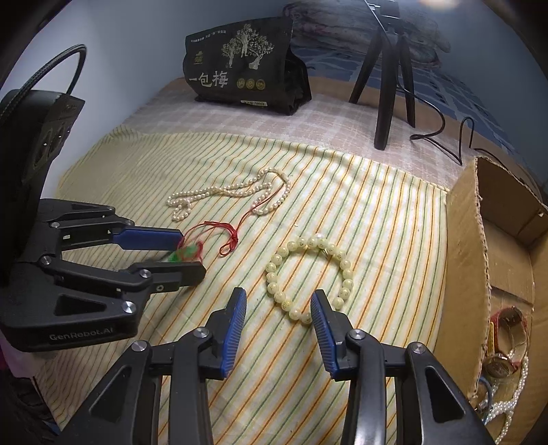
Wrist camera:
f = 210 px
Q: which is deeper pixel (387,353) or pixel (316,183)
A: Pixel (316,183) is the more distant one.
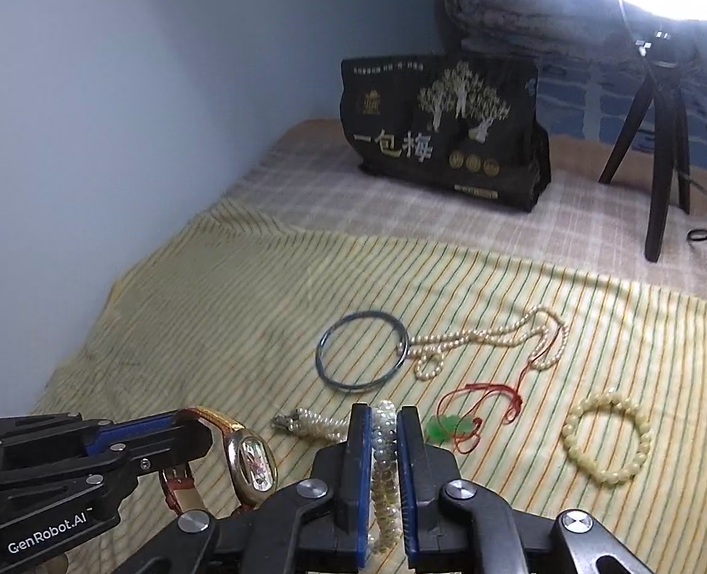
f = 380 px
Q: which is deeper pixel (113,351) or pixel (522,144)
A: Pixel (113,351) is the more distant one.
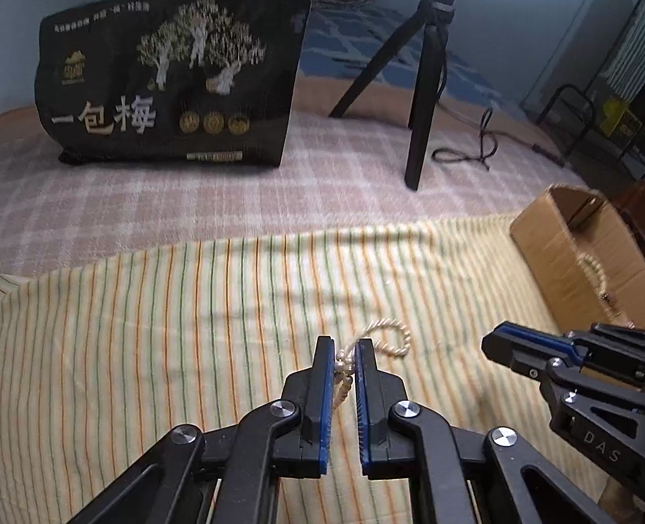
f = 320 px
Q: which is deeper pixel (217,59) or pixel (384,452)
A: Pixel (217,59) is the more distant one.
